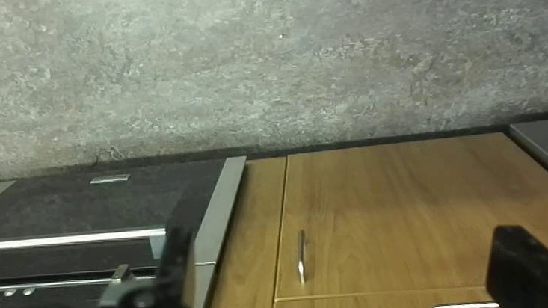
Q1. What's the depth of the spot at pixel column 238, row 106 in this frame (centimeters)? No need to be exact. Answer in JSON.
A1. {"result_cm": 133}

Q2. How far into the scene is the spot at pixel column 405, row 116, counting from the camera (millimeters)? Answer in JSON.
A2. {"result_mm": 1314}

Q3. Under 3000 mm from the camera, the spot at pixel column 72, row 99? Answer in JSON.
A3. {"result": true}

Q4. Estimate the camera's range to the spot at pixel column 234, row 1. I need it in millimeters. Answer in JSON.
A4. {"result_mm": 1256}

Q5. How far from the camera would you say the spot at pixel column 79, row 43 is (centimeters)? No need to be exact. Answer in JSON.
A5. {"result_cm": 130}

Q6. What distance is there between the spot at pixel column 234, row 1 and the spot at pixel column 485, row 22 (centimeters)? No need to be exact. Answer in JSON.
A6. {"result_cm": 55}

